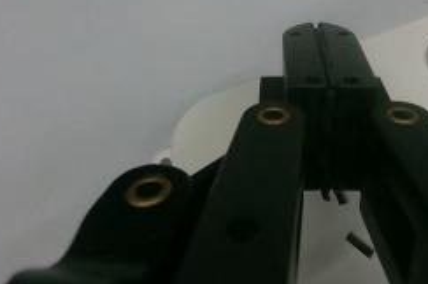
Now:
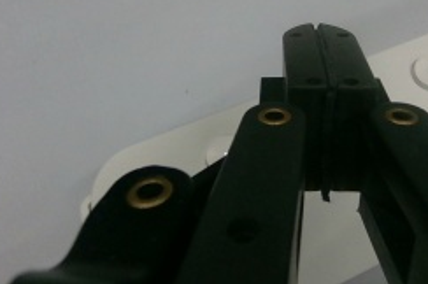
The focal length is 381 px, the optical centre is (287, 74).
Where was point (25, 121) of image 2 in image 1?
[80, 70]
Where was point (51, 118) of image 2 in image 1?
[108, 67]
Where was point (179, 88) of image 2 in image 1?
[248, 35]
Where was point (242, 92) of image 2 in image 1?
hidden
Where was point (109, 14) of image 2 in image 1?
out of view
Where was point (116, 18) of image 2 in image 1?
out of view
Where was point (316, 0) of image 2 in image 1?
out of view
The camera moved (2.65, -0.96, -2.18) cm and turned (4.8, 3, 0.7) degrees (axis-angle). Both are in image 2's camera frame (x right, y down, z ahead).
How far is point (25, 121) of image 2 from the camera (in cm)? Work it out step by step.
Match in image 1: (80, 70)
Lens distortion: small
With the camera's turn undone = (80, 70) rotated by (-4.8, -3, -0.7) degrees = (53, 105)
Shift in x = 53 - 25 = 28 px
Pixels from centre = 53 - 287 = -234 px
Depth = (focal length · move right - pixels from centre · move ahead) / shift = (381 · 2.65 - (-234) · (-2.18)) / 28 = (1009.65 - 510.12) / 28 = 499.53 / 28 = 17.8 cm
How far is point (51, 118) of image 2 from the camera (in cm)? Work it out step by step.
Match in image 1: (108, 67)
Lens distortion: small
With the camera's turn undone = (108, 67) rotated by (-4.8, -3, -0.7) degrees = (83, 102)
Shift in x = 83 - 51 = 32 px
Pixels from centre = 83 - 287 = -204 px
Depth = (focal length · move right - pixels from centre · move ahead) / shift = (381 · 2.65 - (-204) · (-2.18)) / 32 = (1009.65 - 444.72) / 32 = 564.93 / 32 = 17.7 cm
